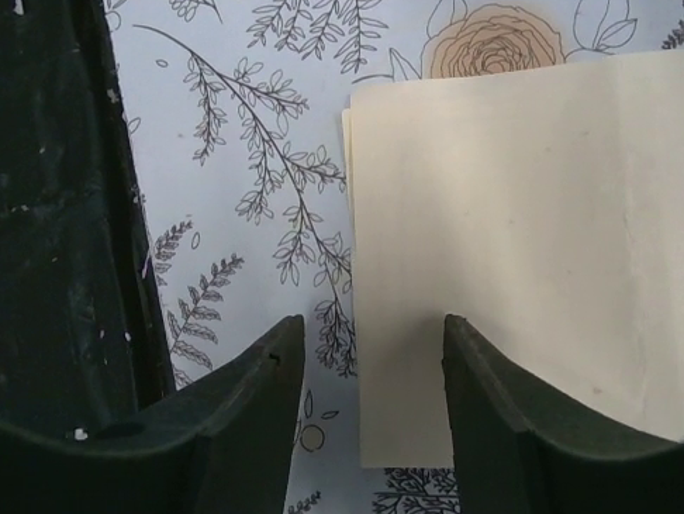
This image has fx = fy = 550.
- Which lies at the greater depth: the surface at (47, 368) or the surface at (674, 261)? Reply in plain English.
- It would be the surface at (47, 368).
- Find out if the surface at (238, 456) is farther than 5.2 cm from the camera
Answer yes or no.
- Yes.
- Do you think the surface at (536, 65) or the surface at (142, 320) is closer to the camera? Reply in plain English.
- the surface at (536, 65)
- Is distance camera to the surface at (19, 202) smaller than 34 cm? Answer yes or no.
- Yes.
